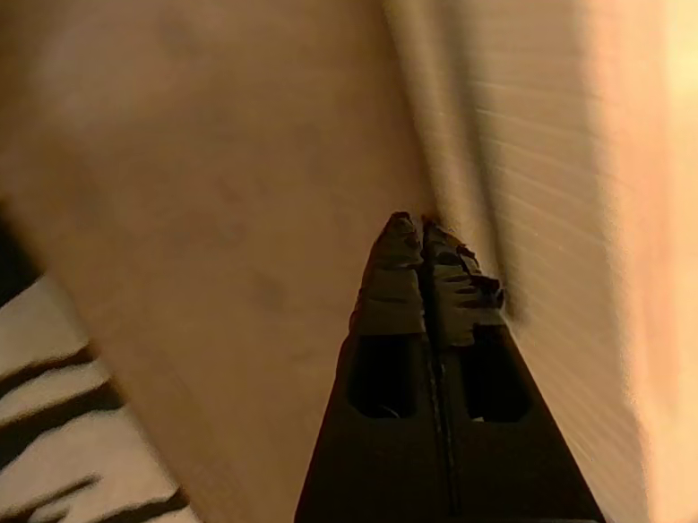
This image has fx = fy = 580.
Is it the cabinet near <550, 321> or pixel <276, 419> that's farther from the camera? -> Pixel <276, 419>.
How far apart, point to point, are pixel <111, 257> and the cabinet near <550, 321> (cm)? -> 49.3 centimeters.
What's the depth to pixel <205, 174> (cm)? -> 67.2 centimeters.
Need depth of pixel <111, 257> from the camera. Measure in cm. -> 67.7 centimeters.
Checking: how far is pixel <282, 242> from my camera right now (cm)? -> 72.0 centimeters.
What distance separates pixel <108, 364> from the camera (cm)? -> 71.6 centimeters.
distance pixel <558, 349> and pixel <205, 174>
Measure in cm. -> 43.3 centimeters.
